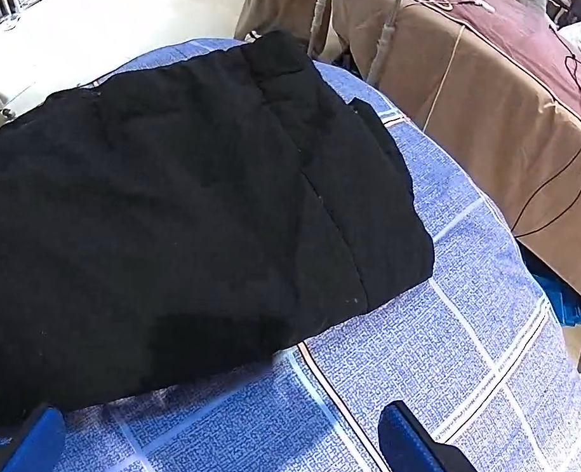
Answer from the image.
Operator: Which is closer: pixel column 242, row 387, pixel column 40, row 126?
Robot: pixel column 242, row 387
Operator: distance pixel column 353, row 154 and pixel column 242, row 387
Robot: around 0.24 m
Operator: At what distance from the camera does pixel column 160, row 223 appear?
Robot: around 0.32 m
